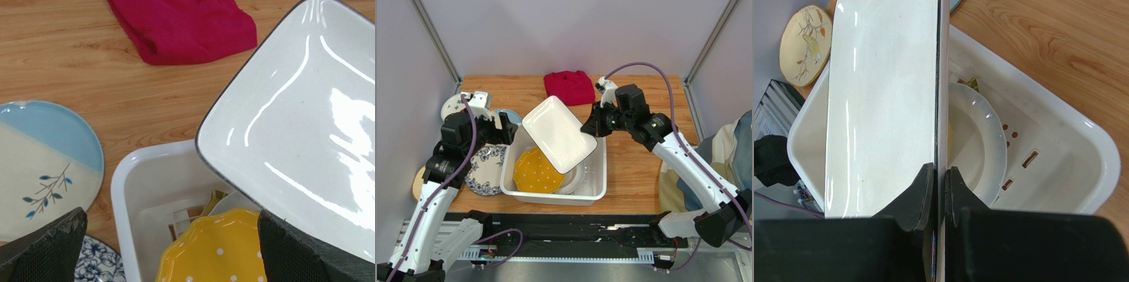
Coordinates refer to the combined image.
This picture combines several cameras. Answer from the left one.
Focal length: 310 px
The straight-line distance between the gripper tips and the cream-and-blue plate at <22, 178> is 34.6 cm.
